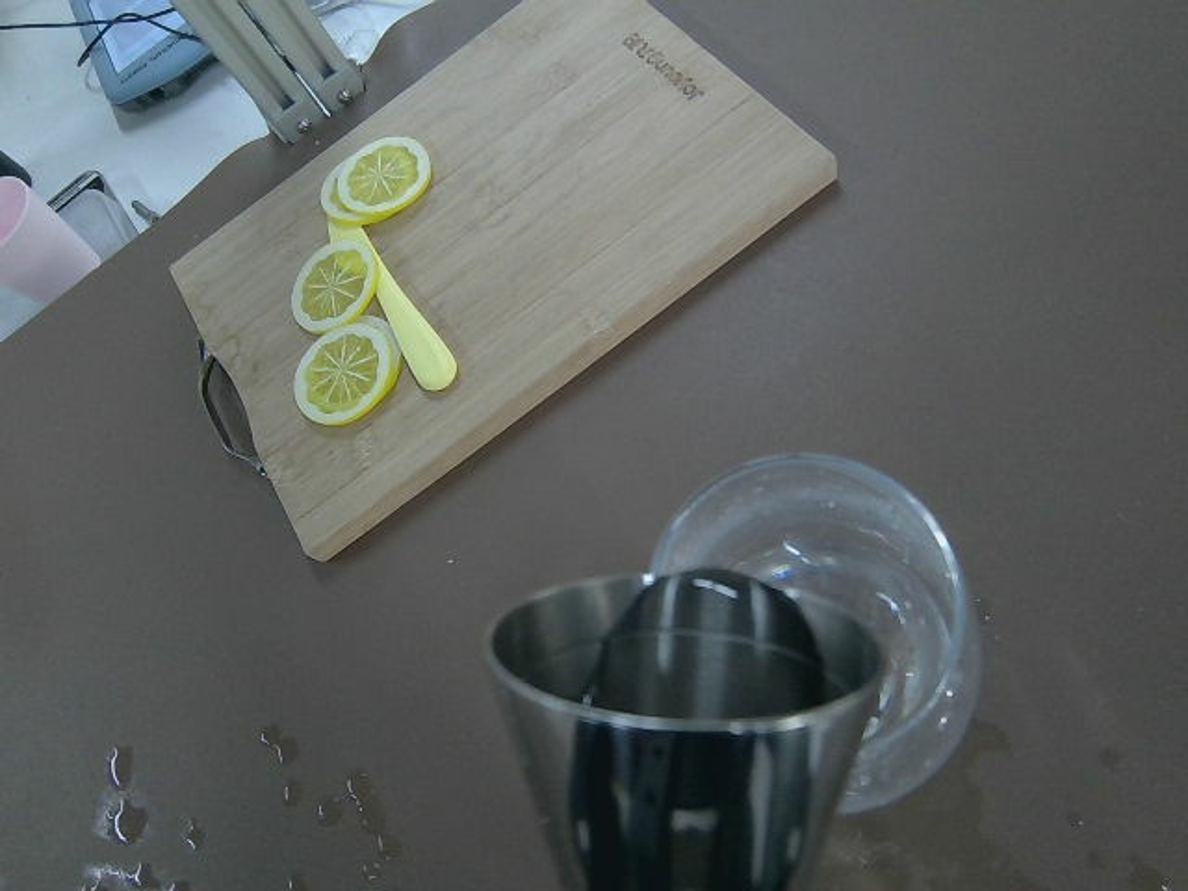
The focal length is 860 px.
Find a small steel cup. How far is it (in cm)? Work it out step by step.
Position in the image: (724, 784)
Edge pixels: (511, 730), (862, 730)
Size in pixels = 862 − 511 = 351 px
True size ≈ 7.6 cm
Distance from the camera = focal length × true size ÷ size in pixels = 860 × 7.6 ÷ 351 = 18.6 cm
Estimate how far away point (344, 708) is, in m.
0.409
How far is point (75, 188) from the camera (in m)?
0.771
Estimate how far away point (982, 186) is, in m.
0.414
